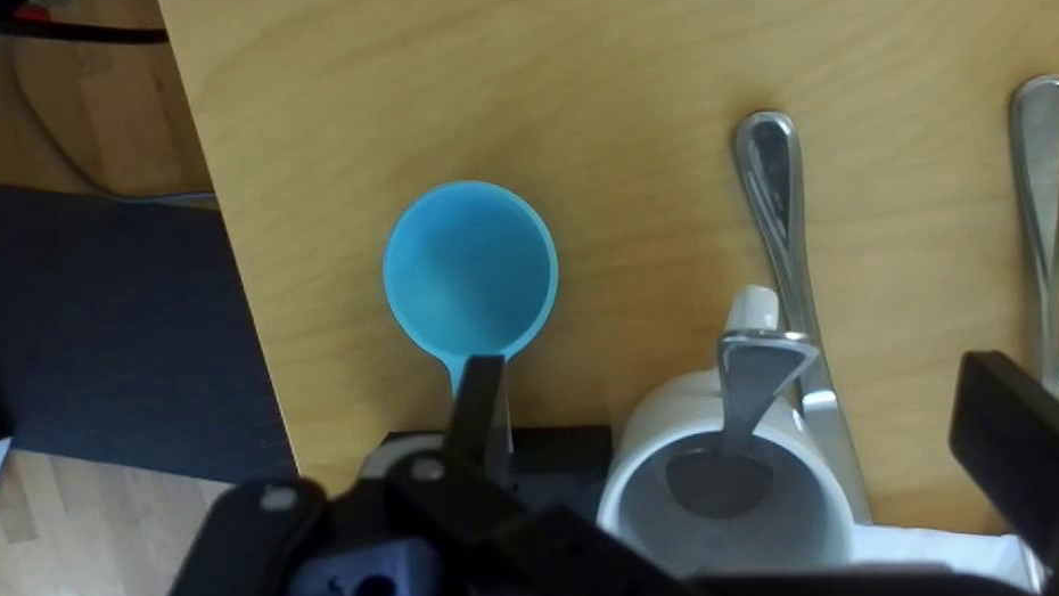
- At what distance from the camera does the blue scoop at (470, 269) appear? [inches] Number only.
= 14.4
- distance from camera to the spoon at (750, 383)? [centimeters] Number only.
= 22.1
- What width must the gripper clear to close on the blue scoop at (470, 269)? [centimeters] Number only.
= 7.3
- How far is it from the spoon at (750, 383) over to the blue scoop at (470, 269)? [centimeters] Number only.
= 17.5
